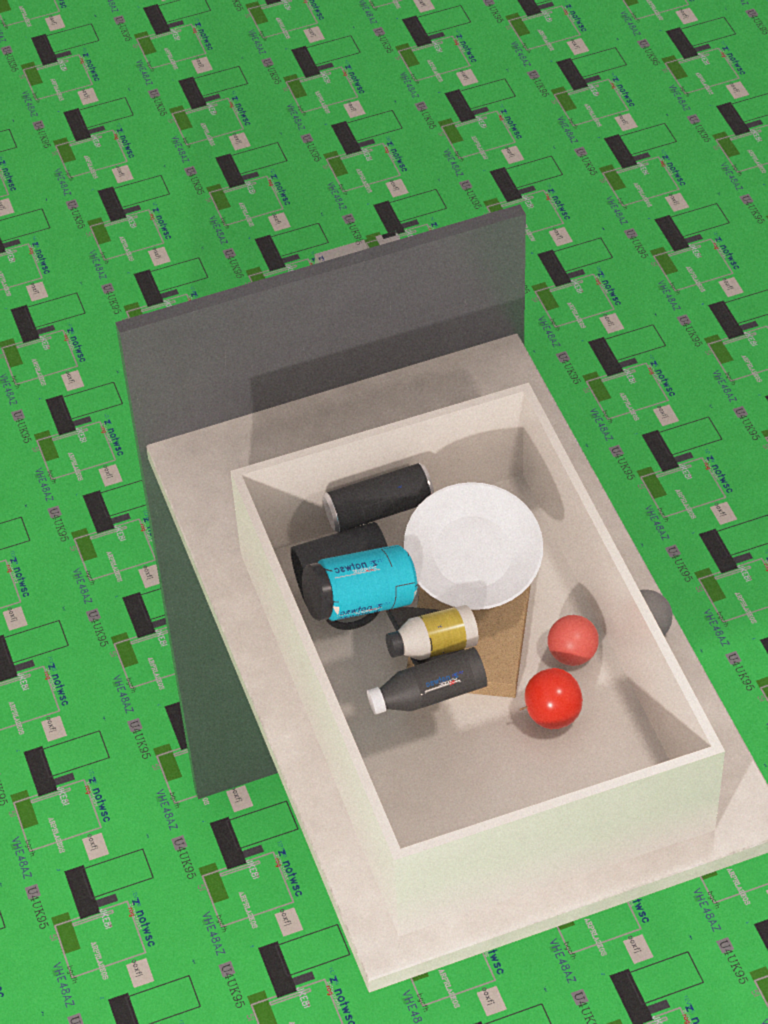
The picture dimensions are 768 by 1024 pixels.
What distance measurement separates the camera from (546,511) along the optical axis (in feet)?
11.01

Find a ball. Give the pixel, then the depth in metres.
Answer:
(573,640), 3.177 metres

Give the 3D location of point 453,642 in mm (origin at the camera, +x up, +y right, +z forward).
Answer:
(-156, 83, 3087)

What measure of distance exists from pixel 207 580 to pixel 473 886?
59.6cm

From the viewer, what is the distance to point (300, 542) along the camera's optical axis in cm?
336.0

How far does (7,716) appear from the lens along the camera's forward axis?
14.029 ft

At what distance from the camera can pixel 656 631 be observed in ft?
9.99

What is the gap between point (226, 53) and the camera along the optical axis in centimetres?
528.0

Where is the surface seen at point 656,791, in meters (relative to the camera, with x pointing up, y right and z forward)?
(-0.319, 0.311, 2.953)

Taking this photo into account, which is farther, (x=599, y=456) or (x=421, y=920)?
(x=599, y=456)

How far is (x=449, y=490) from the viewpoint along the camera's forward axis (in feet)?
10.49

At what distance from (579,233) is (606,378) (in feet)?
1.22

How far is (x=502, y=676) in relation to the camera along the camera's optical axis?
3.18 meters

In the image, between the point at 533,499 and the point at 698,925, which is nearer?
the point at 533,499

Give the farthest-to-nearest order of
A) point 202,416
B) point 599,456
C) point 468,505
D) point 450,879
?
point 599,456 → point 202,416 → point 468,505 → point 450,879

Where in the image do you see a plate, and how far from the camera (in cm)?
(474,545), 318.6 cm

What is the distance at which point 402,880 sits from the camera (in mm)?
2904

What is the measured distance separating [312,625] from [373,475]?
20.8 centimetres

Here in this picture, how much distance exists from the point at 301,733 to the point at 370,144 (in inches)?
85.23
